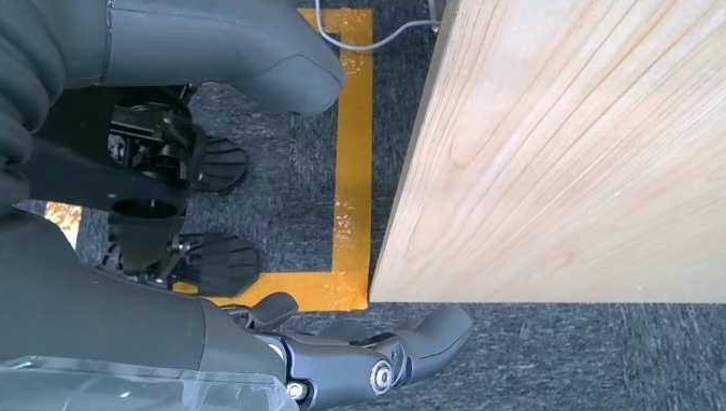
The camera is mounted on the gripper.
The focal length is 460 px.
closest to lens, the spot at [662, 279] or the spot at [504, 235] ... the spot at [504, 235]
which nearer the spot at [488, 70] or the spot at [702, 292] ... the spot at [488, 70]
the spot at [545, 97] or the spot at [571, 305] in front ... the spot at [545, 97]
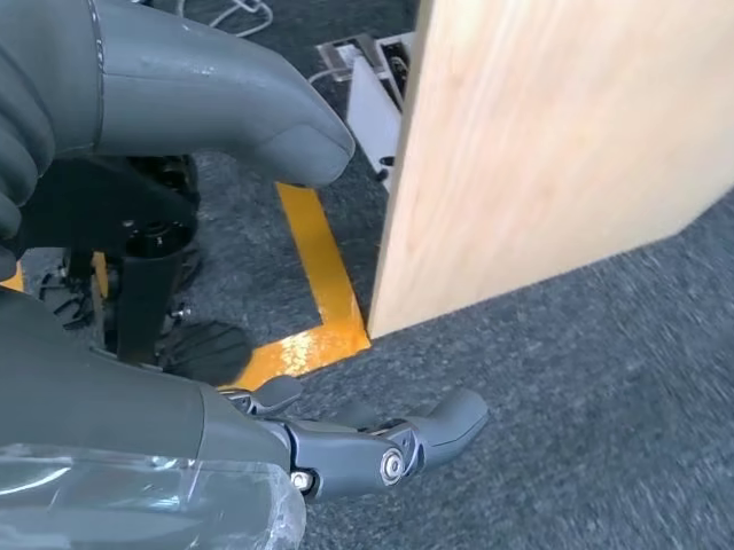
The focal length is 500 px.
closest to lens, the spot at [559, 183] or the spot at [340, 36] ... the spot at [559, 183]
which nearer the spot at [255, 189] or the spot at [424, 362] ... the spot at [424, 362]
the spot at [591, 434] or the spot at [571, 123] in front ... the spot at [571, 123]
